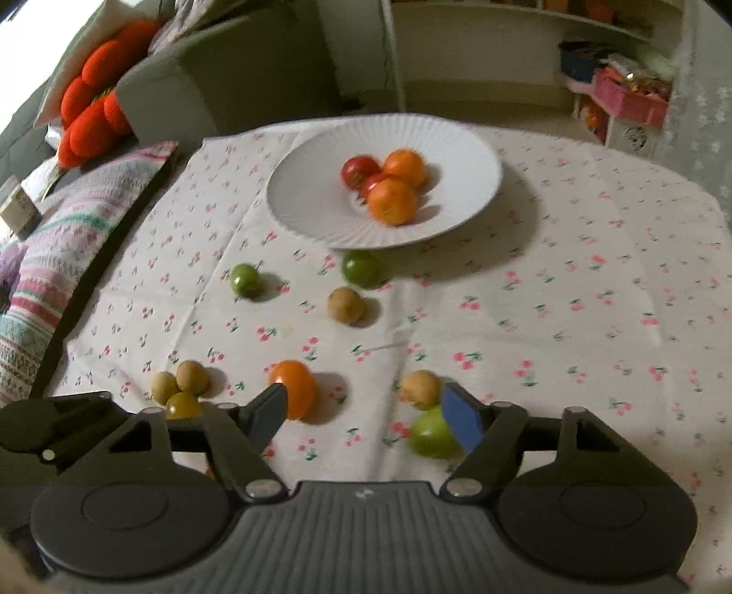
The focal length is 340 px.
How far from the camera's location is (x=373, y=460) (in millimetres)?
189

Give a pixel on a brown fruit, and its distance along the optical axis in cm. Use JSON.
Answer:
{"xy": [420, 389], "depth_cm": 19.5}

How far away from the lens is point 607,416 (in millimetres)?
171

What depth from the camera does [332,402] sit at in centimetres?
21.5

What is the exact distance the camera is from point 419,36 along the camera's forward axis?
927 mm

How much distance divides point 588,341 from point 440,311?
113 millimetres

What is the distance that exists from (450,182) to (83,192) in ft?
1.806

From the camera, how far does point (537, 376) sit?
19.8 centimetres

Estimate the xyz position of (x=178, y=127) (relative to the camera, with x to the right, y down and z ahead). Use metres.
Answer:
(-0.313, -0.309, 0.453)

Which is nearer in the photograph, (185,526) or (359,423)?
(185,526)

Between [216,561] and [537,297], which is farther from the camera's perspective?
[537,297]

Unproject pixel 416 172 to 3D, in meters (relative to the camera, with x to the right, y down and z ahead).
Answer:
(0.048, -0.124, 0.286)

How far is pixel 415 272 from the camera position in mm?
264

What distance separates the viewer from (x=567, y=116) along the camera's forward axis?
999 millimetres

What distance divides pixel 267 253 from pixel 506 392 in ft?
0.770

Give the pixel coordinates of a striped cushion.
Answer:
[55, 256]

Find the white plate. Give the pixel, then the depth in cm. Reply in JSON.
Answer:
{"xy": [311, 183], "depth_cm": 31.5}

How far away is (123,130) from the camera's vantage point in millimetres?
493

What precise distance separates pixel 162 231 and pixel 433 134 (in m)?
0.344

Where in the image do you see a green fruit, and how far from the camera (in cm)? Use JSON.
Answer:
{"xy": [430, 439], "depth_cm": 17.6}

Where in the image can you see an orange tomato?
[293,389]

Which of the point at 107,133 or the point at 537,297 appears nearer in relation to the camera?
the point at 537,297
